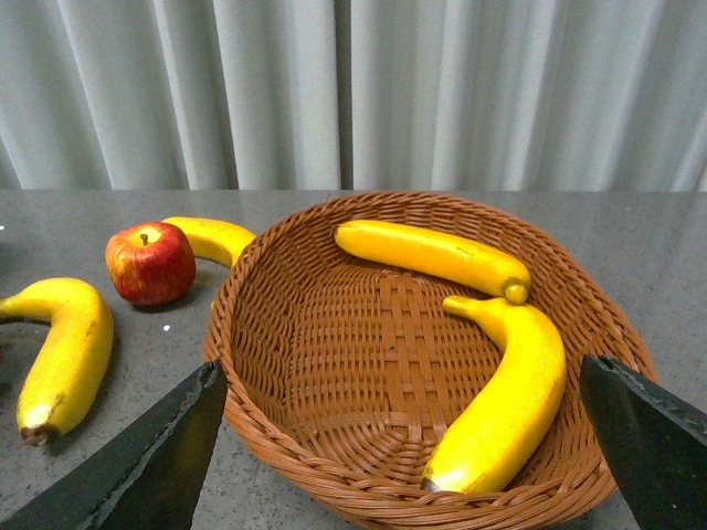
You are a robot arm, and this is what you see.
Prompt: Would turning the camera to the right make the banana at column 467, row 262 drift toward the edge of the frame?
Response: no

Prompt: If you had to point to where the banana isn't, would you point right or left of centre?
Response: left

